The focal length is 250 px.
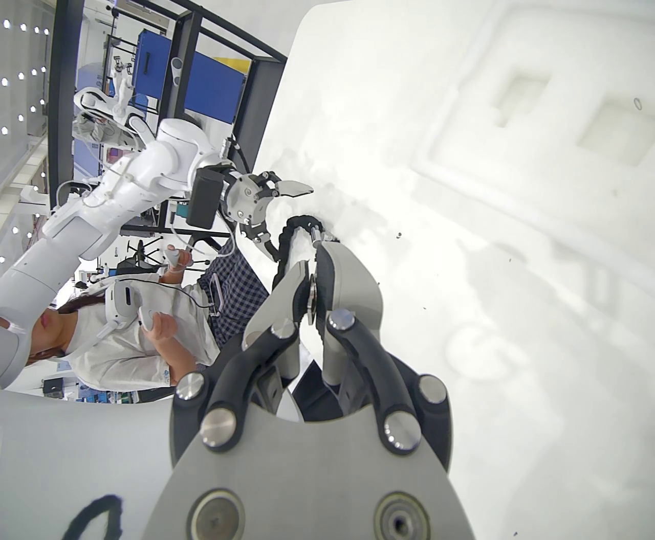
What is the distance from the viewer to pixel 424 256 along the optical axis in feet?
1.047

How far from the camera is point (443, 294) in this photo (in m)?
0.300

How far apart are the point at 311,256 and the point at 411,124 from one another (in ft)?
0.918

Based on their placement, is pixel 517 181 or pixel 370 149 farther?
pixel 370 149

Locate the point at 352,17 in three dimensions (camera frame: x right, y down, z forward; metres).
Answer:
(0.063, -0.435, 0.405)

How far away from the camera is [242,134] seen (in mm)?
1204

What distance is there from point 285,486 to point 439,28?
0.461 metres

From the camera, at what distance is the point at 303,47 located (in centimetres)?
50.9

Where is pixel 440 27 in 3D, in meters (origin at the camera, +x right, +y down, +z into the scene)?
(0.163, -0.307, 0.292)

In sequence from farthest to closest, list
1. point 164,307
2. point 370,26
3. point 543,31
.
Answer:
point 164,307, point 370,26, point 543,31

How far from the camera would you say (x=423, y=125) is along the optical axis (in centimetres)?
31.6

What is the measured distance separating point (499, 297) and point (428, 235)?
0.108m

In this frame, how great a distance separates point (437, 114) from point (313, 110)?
0.299 m

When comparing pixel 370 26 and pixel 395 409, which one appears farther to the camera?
pixel 370 26

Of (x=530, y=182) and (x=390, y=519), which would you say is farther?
(x=530, y=182)

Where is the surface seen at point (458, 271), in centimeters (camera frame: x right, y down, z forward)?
(17.0, 1.2, 28.7)

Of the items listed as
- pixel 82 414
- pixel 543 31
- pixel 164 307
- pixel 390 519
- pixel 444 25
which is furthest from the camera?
pixel 164 307

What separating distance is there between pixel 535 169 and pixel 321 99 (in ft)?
1.311

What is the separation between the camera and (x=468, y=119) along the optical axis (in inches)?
9.74

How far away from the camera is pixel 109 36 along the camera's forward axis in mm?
3274

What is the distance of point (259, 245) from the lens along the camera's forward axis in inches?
15.82

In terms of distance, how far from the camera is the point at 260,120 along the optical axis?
3.520 ft

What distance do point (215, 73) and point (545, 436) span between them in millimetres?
2455
